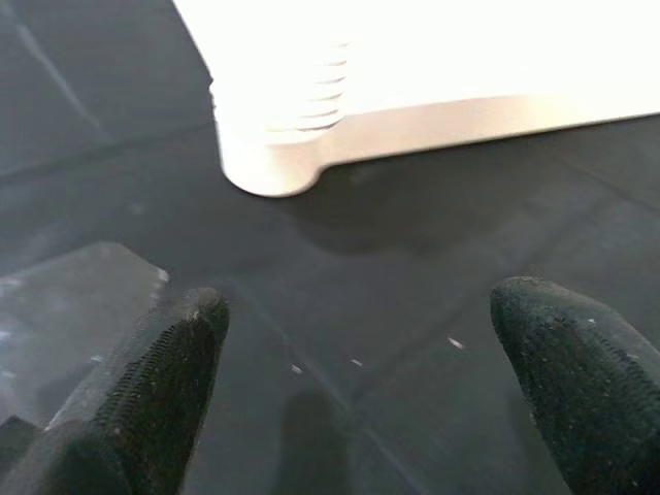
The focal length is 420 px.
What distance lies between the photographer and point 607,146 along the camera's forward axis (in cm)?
32.2

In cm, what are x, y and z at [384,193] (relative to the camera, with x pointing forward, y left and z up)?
(23.6, -2.7, 3.1)

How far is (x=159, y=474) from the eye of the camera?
2.60 inches

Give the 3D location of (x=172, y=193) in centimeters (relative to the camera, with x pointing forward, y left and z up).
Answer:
(20.9, 8.1, 2.7)

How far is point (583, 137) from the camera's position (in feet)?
1.067

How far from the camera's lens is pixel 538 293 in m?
0.086

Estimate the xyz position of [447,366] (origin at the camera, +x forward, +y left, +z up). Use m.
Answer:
(0.172, -0.045, -0.048)

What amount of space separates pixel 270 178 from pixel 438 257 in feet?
0.303

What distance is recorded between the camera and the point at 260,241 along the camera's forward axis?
0.198m

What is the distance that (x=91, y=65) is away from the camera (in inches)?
10.79

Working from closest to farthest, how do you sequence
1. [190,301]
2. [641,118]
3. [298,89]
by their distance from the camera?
[190,301] < [298,89] < [641,118]

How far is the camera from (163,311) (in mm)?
83

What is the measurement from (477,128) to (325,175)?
109 mm

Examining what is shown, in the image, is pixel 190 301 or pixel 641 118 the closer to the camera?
pixel 190 301

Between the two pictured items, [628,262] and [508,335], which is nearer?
[508,335]

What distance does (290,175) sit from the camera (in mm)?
211

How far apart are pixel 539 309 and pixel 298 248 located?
13.1 centimetres

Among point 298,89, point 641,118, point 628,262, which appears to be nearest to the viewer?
point 298,89

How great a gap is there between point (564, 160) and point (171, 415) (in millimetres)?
309

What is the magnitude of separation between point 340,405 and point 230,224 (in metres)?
0.098

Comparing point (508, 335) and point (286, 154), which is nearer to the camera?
point (508, 335)

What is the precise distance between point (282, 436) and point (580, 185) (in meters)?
0.250

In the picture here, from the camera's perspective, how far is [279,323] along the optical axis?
0.564ft
